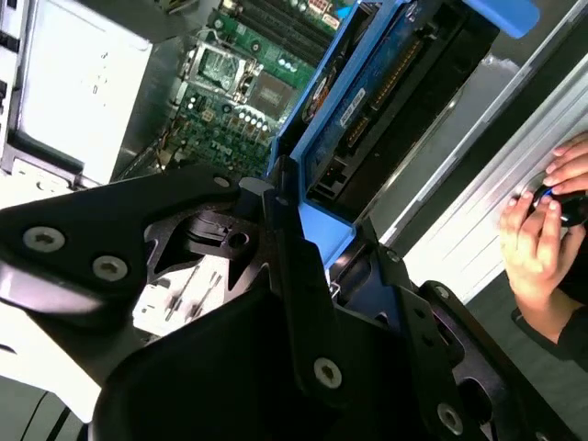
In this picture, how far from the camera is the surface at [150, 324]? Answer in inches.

24.9

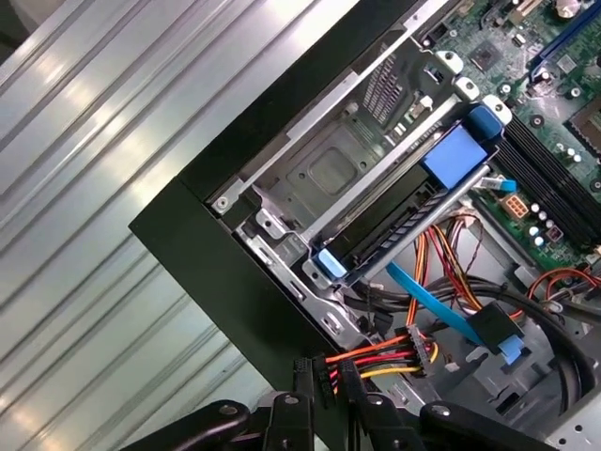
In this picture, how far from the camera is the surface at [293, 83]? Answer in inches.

6.9

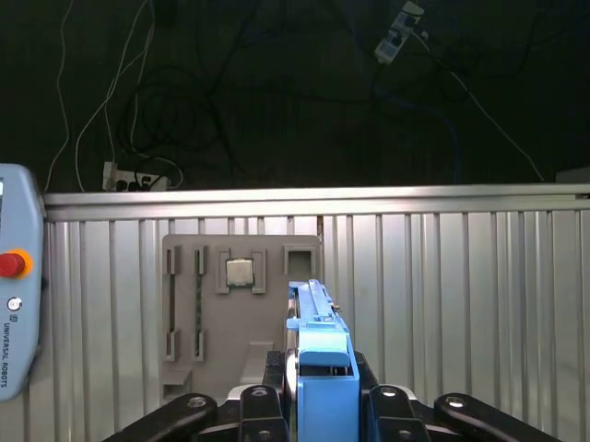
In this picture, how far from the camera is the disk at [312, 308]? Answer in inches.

7.2

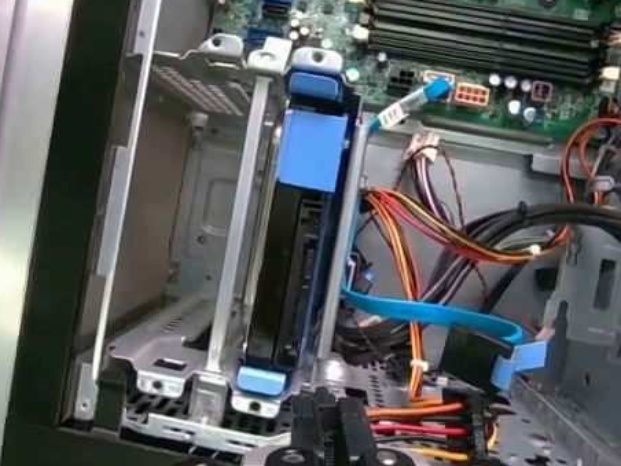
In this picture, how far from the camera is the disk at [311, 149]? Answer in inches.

7.4

